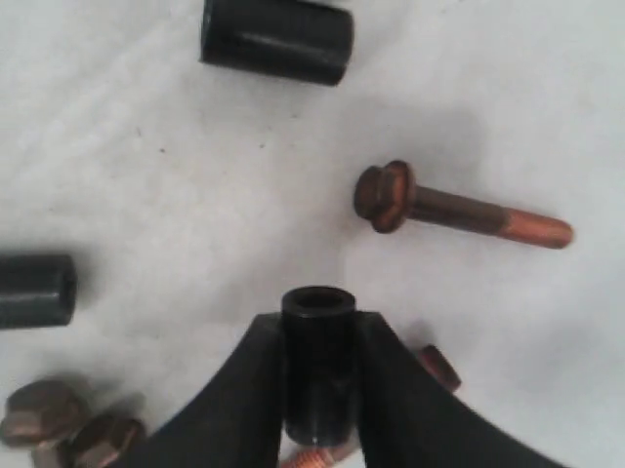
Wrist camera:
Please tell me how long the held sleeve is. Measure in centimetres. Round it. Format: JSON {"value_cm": 3}
